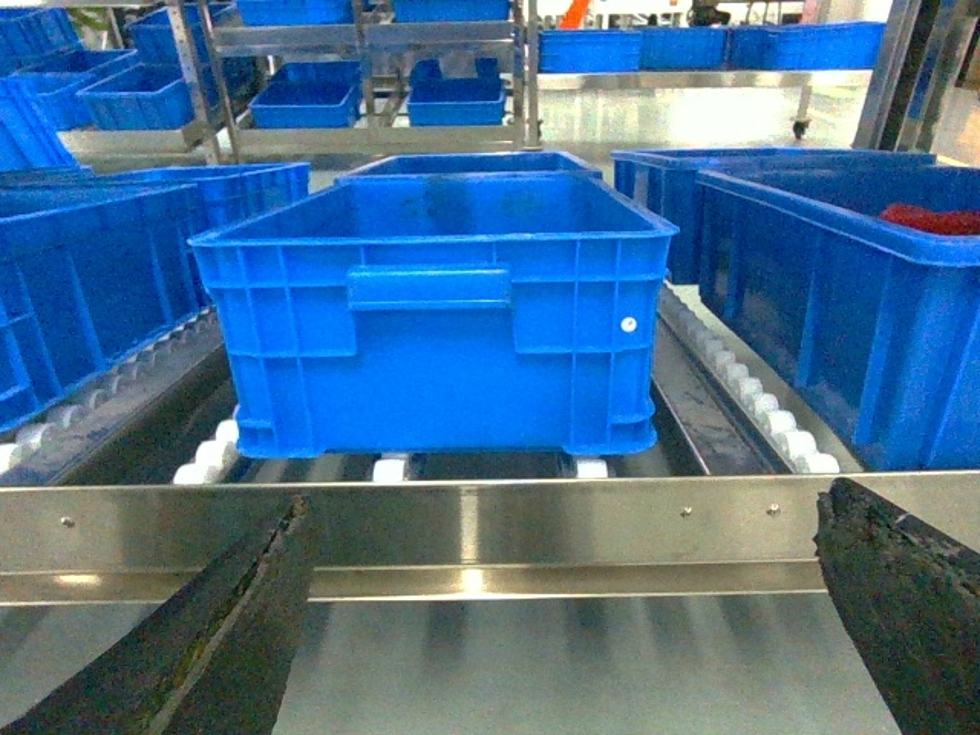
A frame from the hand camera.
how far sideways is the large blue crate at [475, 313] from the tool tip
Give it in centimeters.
The side offset from the fingertips to the large blue crate at [475, 313] works out to 3.0 centimeters left.
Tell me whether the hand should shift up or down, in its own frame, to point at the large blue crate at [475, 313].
For pointing at the large blue crate at [475, 313], the required vertical shift in gripper coordinates is down.
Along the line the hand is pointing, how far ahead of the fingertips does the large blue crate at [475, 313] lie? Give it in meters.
Ignoring sideways offset, the large blue crate at [475, 313] is ahead of the fingertips along the gripper's axis by 0.297 meters.
